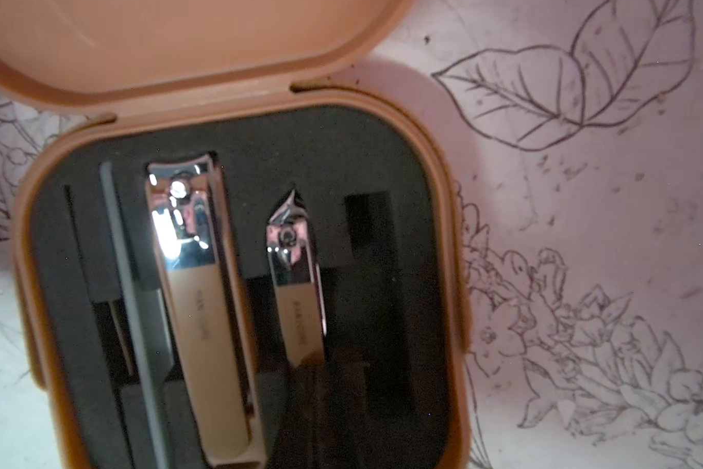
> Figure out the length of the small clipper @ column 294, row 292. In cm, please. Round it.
4
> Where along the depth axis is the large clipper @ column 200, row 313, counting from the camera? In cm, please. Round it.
9
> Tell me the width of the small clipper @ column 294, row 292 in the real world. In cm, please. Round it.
1
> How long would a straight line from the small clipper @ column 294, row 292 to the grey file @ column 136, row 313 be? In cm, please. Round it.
4
